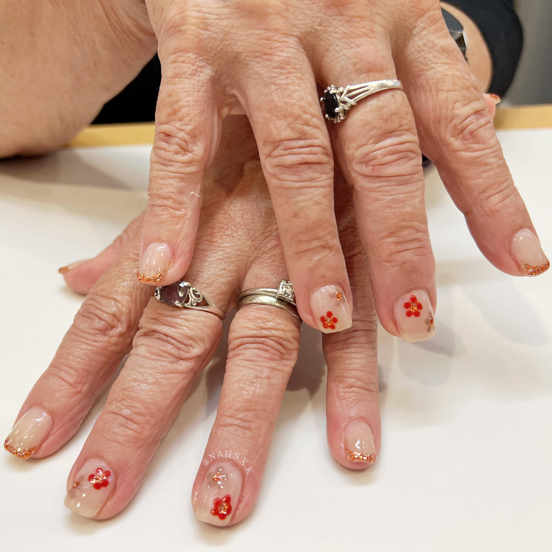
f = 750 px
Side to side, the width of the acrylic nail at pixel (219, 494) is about 9 millimeters.
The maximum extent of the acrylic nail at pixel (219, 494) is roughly 15 millimeters.
